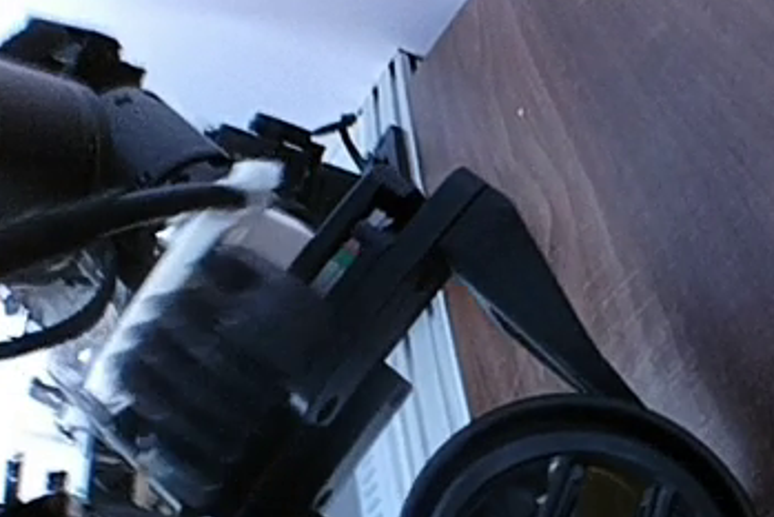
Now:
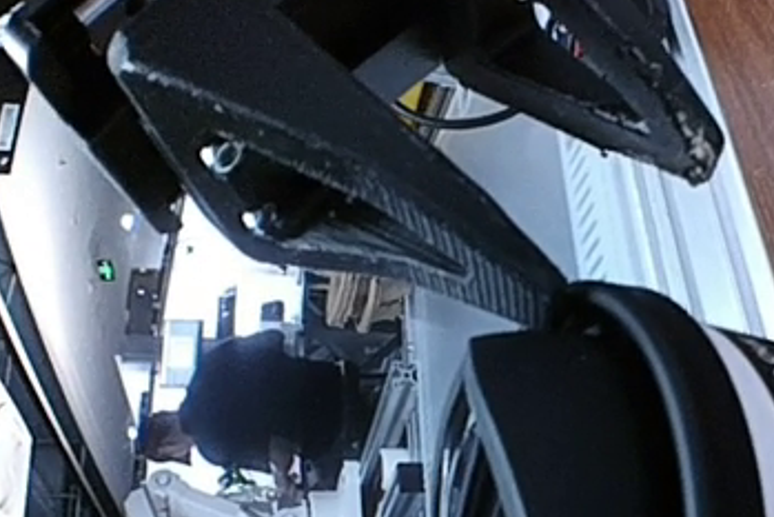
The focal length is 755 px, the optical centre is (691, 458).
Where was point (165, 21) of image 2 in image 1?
moved
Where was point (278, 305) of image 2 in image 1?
[63, 475]
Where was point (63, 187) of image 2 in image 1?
out of view
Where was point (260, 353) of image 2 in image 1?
out of view
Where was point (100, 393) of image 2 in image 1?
out of view
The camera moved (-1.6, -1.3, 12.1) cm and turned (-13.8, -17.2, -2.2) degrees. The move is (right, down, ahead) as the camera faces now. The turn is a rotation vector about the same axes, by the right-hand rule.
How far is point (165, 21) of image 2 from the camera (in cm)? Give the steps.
In image 1: it moved, so can't triangulate
Depth by eye ≈ 7.5 cm
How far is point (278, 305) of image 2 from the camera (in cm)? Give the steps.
In image 1: (63, 475)
Lens distortion: too large to triangulate
Depth by eye ≈ 314.4 cm
